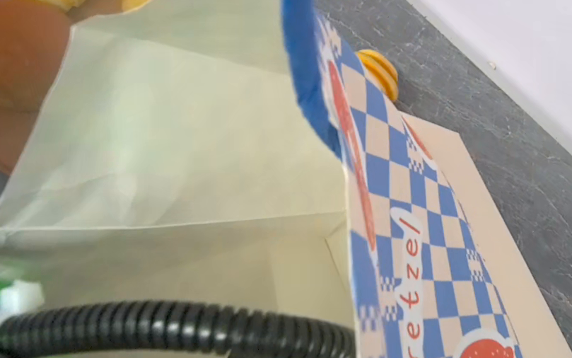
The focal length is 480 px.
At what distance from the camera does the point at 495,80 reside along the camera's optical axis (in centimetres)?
56.0

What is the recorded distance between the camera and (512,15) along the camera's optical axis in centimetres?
51.6

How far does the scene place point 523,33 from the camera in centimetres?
51.7

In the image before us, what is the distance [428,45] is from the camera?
551 mm

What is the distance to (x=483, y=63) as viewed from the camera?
0.57 m

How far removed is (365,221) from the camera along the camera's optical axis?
100mm

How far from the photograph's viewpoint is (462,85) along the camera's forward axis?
52.8 centimetres

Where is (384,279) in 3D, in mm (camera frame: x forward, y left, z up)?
(107, -24, -22)

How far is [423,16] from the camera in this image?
0.57m

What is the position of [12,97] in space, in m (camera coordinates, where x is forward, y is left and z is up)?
(0.444, 0.215, 0.062)

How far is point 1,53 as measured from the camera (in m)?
0.43
